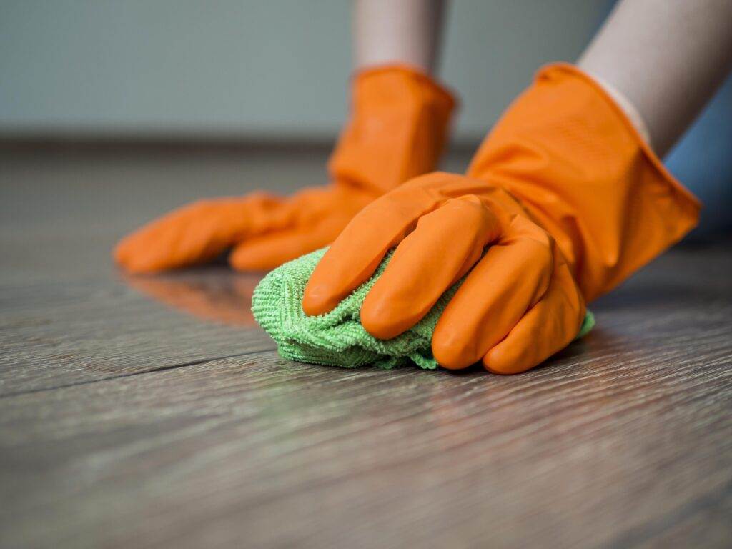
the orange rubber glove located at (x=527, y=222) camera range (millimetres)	562
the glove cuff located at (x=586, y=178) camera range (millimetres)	617
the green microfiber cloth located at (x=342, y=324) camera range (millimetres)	524
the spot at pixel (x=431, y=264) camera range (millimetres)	517
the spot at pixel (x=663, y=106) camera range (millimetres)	634
